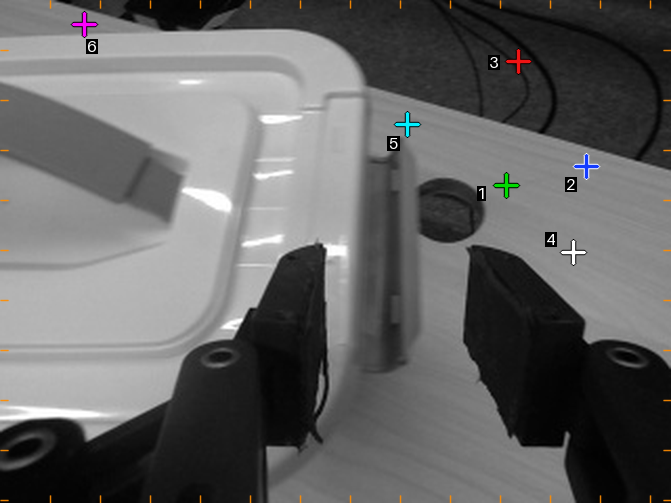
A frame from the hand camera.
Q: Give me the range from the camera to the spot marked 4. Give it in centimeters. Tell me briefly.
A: Approximately 26.9 cm.
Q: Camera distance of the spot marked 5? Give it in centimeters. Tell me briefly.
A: I'd say 33.2 cm.
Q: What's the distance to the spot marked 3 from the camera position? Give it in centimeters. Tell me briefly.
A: Approximately 123.8 cm.
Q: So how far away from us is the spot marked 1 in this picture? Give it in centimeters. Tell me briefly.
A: I'd say 29.7 cm.
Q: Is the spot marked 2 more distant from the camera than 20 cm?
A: yes
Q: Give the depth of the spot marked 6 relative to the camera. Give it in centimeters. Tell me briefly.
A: I'd estimate 43.3 cm.
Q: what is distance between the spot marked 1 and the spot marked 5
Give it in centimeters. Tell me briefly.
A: Roughly 8.5 cm.
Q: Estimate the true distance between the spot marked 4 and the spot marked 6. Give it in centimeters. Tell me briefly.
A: Roughly 46.3 cm.
